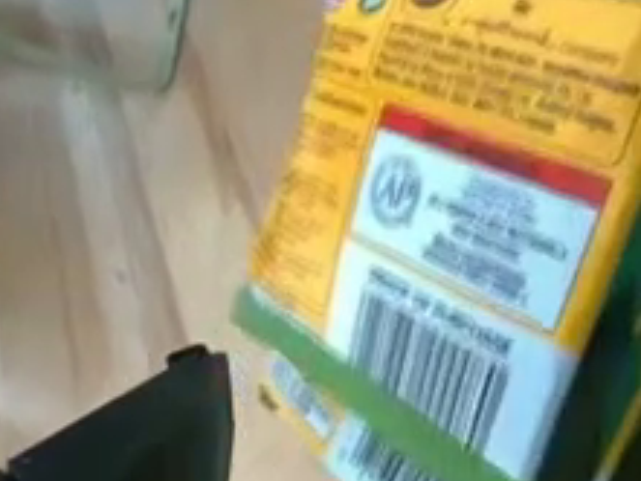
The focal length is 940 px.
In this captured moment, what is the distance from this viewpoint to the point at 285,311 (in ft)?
0.473

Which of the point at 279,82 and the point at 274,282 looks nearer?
the point at 274,282

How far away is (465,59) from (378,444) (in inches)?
2.07

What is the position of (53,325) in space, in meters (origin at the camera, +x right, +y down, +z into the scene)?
(-0.096, 0.031, 0.347)

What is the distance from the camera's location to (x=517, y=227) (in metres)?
0.110

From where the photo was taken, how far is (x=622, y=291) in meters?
0.105

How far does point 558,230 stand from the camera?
0.348 ft

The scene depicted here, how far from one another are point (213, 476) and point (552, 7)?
6.6cm

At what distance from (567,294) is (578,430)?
0.017 meters

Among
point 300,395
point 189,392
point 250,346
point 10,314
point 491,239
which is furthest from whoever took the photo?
point 10,314

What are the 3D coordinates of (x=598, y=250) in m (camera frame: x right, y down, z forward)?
(0.031, 0.001, 0.102)

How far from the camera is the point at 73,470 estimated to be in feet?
0.247

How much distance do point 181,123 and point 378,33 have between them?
0.165m

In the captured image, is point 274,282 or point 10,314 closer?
point 274,282

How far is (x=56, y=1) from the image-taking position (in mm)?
426

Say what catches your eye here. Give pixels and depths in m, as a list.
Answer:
- glossy packs [569,195]: 0.105 m

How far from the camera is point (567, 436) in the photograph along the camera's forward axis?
108mm

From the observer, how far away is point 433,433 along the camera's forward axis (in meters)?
0.119
